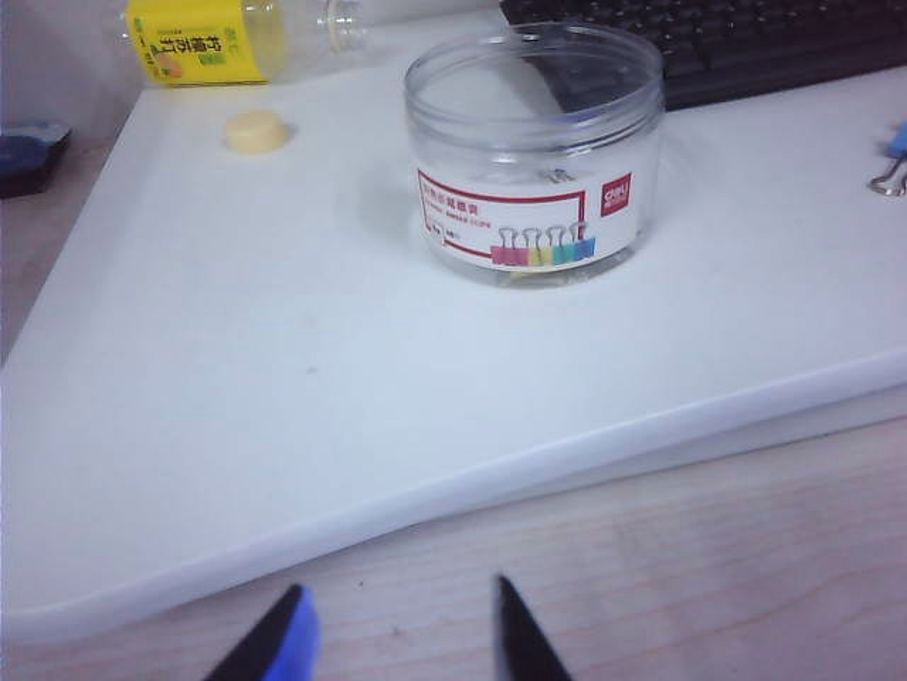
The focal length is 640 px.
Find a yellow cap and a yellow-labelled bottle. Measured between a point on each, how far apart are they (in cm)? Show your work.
Yellow cap: at (257, 131), depth: about 36.8 cm
Yellow-labelled bottle: at (214, 34), depth: about 42.6 cm
Gap in the image plane: about 9.4 cm
Depth gap = 42.6 - 36.8 = 5.8 cm
Total distance = sqrt(gap in the image plane^2 + depth gap^2) = sqrt(9.4^2 + 5.8^2) = 11.0 cm
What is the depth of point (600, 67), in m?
0.272
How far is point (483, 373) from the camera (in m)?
0.224
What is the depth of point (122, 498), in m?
0.200
